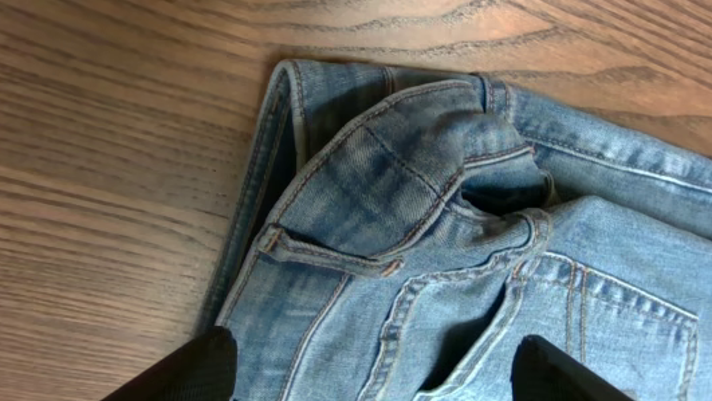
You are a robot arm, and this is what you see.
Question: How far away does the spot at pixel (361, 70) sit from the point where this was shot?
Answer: 168 millimetres.

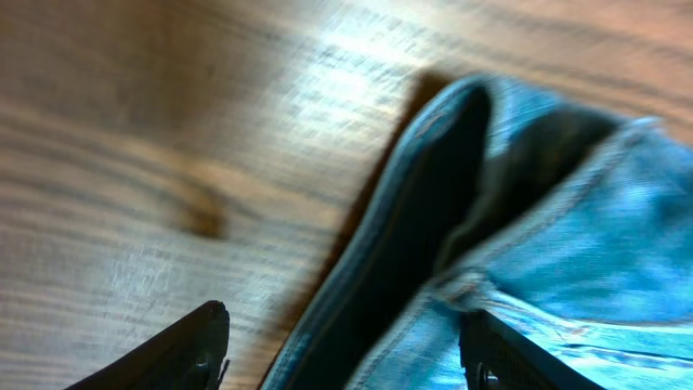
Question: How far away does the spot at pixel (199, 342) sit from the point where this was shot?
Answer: 78 millimetres.

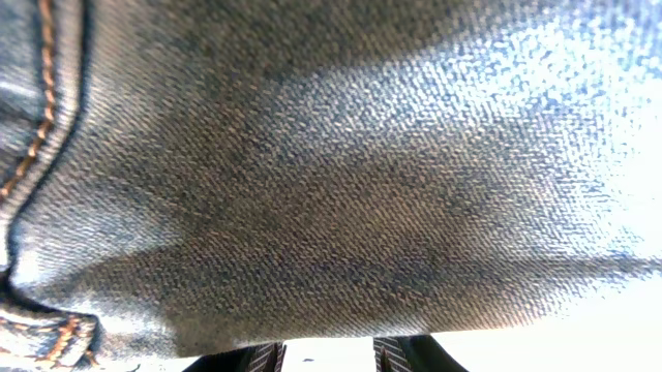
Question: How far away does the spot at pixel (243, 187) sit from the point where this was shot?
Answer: 66 millimetres.

